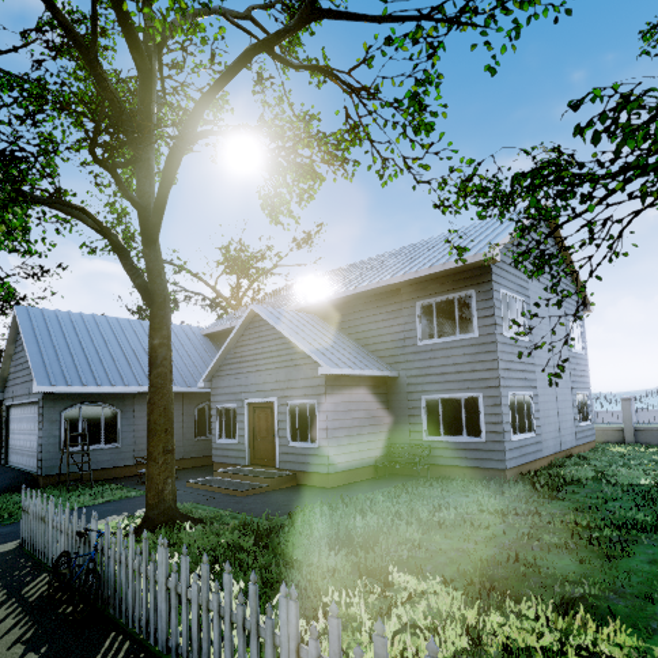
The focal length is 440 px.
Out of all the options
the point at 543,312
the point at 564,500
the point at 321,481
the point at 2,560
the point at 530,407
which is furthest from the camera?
the point at 543,312

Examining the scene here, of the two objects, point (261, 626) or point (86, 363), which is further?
point (86, 363)

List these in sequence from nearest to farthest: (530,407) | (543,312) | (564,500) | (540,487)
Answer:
1. (564,500)
2. (540,487)
3. (530,407)
4. (543,312)

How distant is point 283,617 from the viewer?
3.06m

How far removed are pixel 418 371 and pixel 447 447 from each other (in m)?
2.52

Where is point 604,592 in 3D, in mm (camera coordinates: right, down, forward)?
(3212, 3081, 4821)

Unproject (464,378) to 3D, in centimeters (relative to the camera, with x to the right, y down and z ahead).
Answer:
(397, 151, 1268)

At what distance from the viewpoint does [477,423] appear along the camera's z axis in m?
12.3

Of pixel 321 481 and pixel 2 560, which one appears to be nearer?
pixel 2 560

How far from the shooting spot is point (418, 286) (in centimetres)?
1416

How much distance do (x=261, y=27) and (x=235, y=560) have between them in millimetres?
13672

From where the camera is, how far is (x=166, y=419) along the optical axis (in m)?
8.94

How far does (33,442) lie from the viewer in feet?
49.8

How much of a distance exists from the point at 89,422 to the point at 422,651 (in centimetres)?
1479

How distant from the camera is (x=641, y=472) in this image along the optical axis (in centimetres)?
1191

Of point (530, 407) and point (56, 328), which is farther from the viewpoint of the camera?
point (56, 328)

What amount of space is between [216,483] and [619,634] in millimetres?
10918

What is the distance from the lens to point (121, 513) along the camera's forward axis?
33.0 ft

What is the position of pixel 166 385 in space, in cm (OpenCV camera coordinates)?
(-344, 123, 913)

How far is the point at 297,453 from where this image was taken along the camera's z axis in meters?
12.9

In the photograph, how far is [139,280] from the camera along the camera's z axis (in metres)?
9.52

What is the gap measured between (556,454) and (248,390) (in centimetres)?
1091

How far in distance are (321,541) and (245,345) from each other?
9249 mm
